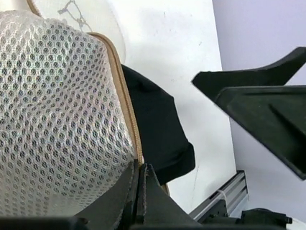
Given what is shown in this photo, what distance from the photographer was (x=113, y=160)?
148mm

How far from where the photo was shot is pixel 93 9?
14.71 inches

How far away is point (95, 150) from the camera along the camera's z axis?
0.146 metres

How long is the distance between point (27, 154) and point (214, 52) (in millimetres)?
640

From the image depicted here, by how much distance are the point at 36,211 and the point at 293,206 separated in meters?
0.748

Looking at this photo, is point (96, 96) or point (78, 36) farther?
point (78, 36)

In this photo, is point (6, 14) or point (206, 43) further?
point (206, 43)

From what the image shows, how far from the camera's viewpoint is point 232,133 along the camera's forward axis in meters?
0.786

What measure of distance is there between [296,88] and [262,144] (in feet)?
0.140

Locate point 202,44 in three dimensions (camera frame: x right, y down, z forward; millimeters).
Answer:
(116, -163, 664)

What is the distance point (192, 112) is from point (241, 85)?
0.300 meters

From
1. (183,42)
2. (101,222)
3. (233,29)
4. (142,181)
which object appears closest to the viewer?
(101,222)

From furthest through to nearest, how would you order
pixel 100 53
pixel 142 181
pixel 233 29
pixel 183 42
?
1. pixel 233 29
2. pixel 183 42
3. pixel 100 53
4. pixel 142 181

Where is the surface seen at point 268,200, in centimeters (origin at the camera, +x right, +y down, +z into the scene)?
(32.2, 23.9, 76.6)

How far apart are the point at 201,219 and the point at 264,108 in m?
0.409

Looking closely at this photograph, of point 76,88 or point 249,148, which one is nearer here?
point 76,88

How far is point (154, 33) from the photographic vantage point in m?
0.493

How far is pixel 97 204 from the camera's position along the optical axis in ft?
0.289

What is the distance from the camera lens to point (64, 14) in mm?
333

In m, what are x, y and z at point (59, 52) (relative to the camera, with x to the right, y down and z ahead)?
(-0.056, -0.037, 0.170)

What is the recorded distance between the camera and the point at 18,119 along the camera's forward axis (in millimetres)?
149

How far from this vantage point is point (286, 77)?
28.2cm

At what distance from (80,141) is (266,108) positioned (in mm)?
122
